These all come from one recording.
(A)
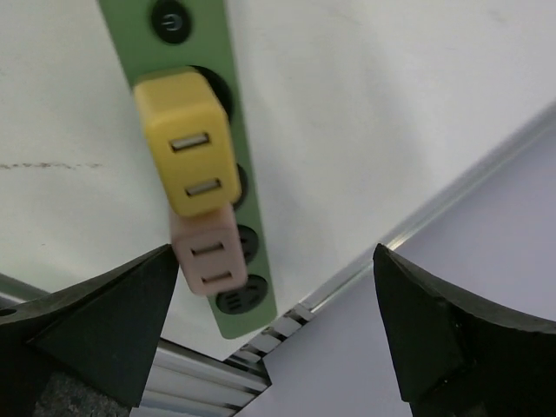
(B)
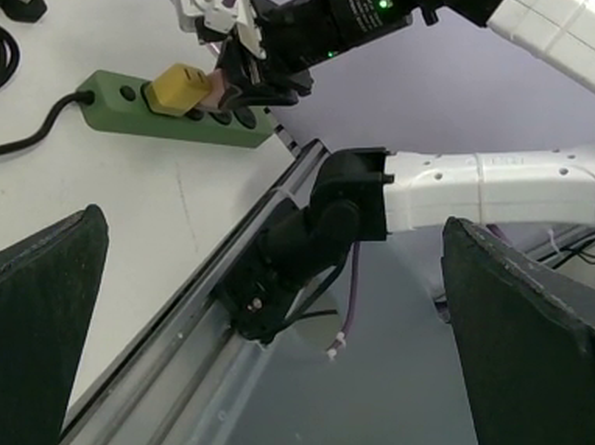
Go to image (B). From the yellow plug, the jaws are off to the right as seen in the photo.
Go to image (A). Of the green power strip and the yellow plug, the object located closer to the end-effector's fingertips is the yellow plug.
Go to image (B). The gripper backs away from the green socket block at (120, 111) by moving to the right.
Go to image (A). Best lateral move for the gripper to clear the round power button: right.
